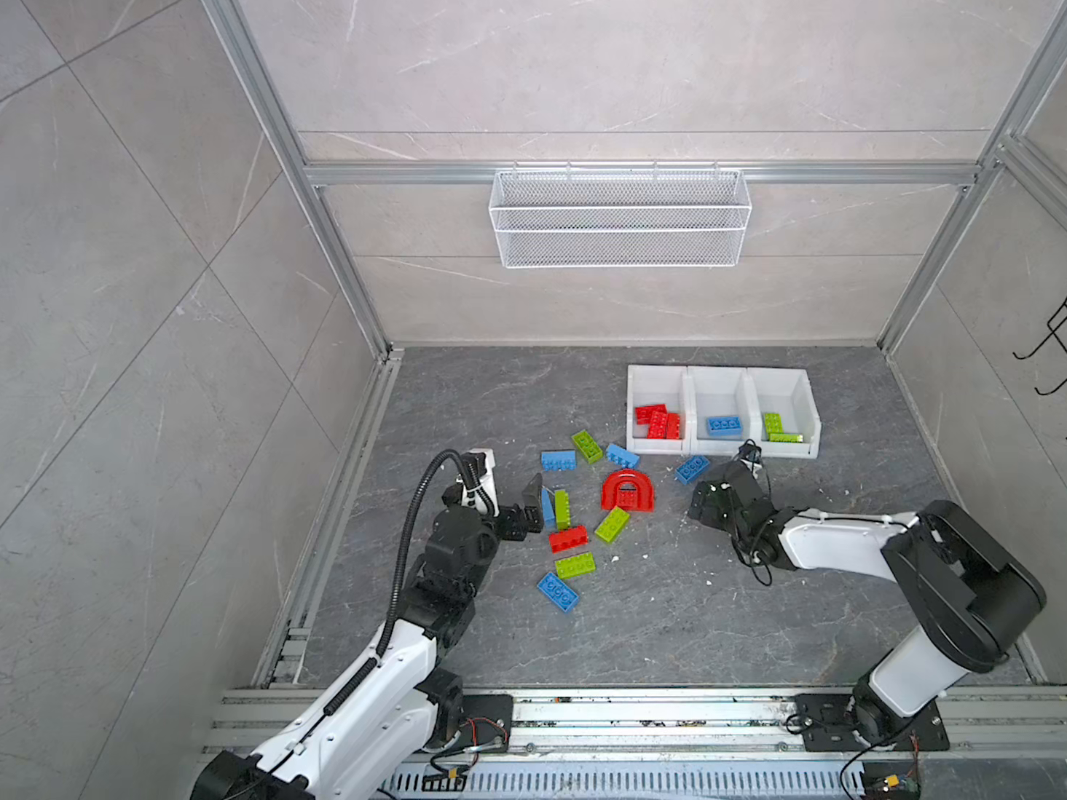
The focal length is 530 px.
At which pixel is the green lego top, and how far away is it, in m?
(588, 447), 1.036 m
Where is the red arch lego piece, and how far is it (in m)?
(631, 490), 0.980 m
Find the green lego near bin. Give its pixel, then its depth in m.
(772, 423), 1.079 m
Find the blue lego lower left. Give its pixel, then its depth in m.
(564, 597), 0.849 m
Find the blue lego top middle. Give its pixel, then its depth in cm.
(615, 454), 101.0 cm
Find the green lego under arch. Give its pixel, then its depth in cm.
(617, 520), 93.7 cm
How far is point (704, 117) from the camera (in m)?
0.873
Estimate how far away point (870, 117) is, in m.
0.880
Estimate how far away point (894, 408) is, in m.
1.124
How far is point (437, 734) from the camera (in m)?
0.653
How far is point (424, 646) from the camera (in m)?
0.566
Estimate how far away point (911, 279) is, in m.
1.127
